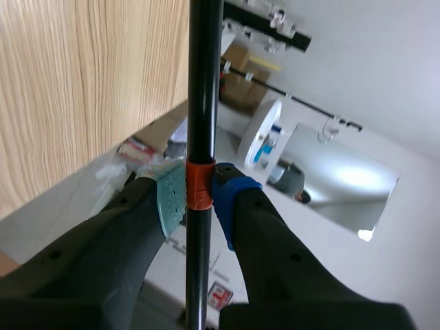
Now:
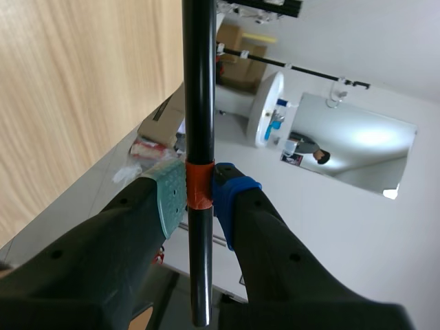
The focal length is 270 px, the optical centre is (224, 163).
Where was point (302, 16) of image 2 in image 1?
[308, 50]
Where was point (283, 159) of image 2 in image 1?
[269, 184]
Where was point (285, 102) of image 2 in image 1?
[279, 129]
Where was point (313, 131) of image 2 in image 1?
[300, 162]
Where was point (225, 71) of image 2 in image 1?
[226, 89]
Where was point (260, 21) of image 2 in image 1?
[268, 48]
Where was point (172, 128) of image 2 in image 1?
[166, 134]
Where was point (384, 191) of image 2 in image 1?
[359, 231]
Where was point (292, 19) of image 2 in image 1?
[299, 52]
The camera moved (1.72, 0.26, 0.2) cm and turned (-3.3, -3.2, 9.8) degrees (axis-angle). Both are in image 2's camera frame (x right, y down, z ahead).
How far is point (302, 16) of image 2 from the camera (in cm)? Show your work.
In image 1: (308, 50)
Lens distortion: small
With the camera's turn undone = (308, 50) rotated by (3.3, 3.2, -9.8) degrees = (304, 14)
Disparity in x = 304 - 302 = 2 px, too small to triangulate
Estimated depth: about 167.0 cm
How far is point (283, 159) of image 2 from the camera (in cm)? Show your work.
In image 1: (269, 184)
Lens distortion: small
With the camera's turn undone = (269, 184) rotated by (3.3, 3.2, -9.8) degrees = (286, 159)
Disparity in x = 286 - 283 = 3 px, too small to triangulate
Estimated depth: about 223.1 cm
